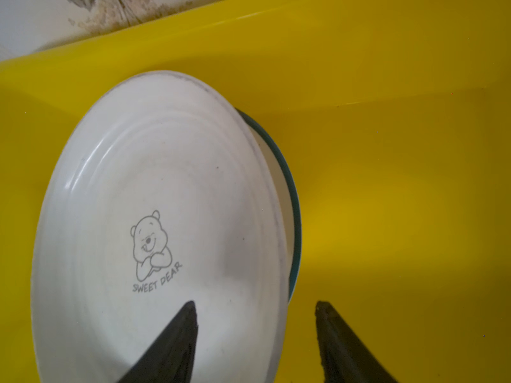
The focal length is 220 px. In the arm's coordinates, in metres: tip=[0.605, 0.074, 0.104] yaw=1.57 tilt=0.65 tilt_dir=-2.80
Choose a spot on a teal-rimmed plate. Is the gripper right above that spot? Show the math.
Teal-rimmed plate: at (294, 206)
Where the gripper would land: (252, 311)
Gap right in the image ≈ 0.019 m
Gap up in the image ≈ 0.045 m
Image right, in the arm's axes = (cos(yaw), sin(yaw)) = (cos(1.57), sin(1.57)) = (0.001, 1.000)
Image up, in the arm's axes = (-sin(yaw), cos(yaw)) = (-1.000, 0.001)
Move = gap right · image right + gap up · image up = 0.019 · (0.001, 1.000) + 0.045 · (-1.000, 0.001) = (-0.045, 0.019) m
Target = tip + move = (0.605, 0.074) + (-0.045, 0.019) = (0.560, 0.093) m
Length of the move = √((-0.045)² + 0.019²) = 0.049 m
Lined up (within 0.02 m)? 0.049 ≥ 0.02, so no
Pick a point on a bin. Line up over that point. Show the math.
Bin: at (408, 165)
Where the gripper would land: (252, 311)
Gap right in the image ≈ 0.101 m
Gap up in the image ≈ 0.075 m
Image right, in the arm's axes = (cos(yaw), sin(yaw)) = (cos(1.57), sin(1.57)) = (0.001, 1.000)
Image up, in the arm's axes = (-sin(yaw), cos(yaw)) = (-1.000, 0.001)
Move = gap right · image right + gap up · image up = 0.101 · (0.001, 1.000) + 0.075 · (-1.000, 0.001) = (-0.075, 0.101) m
Target = tip + move = (0.605, 0.074) + (-0.075, 0.101) = (0.530, 0.175) m
Length of the move = √((-0.075)² + 0.101²) = 0.126 m
Already lined up (within 0.02 m)? 0.126 ≥ 0.02, so no
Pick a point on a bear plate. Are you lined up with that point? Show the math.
Bear plate: at (156, 198)
Where the gripper would land: (252, 311)
Gap right in the image ≈ -0.071 m
Gap up in the image ≈ 0.051 m
Image right, in the arm's axes = (cos(yaw), sin(yaw)) = (cos(1.57), sin(1.57)) = (0.001, 1.000)
Image up, in the arm's axes = (-sin(yaw), cos(yaw)) = (-1.000, 0.001)
Move = gap right · image right + gap up · image up = -0.071 · (0.001, 1.000) + 0.051 · (-1.000, 0.001) = (-0.051, -0.071) m
Target = tip + move = (0.605, 0.074) + (-0.051, -0.071) = (0.554, 0.003) m
Length of the move = √((-0.051)² + (-0.071)²) = 0.087 m
Lined up (within 0.02 m)? 0.087 ≥ 0.02, so no
